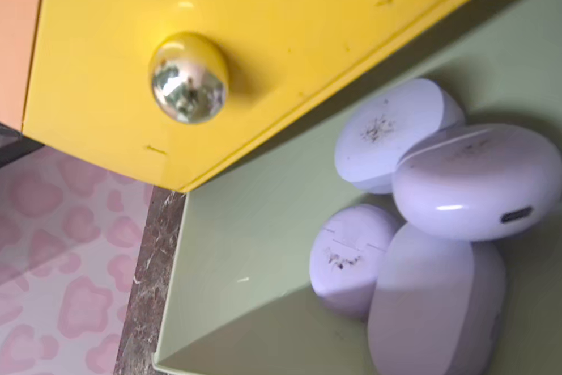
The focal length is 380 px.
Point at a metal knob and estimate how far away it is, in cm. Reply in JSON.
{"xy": [191, 81], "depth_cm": 9.8}
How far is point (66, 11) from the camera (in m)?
0.10
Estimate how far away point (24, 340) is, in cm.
56.8
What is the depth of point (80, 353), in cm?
60.7
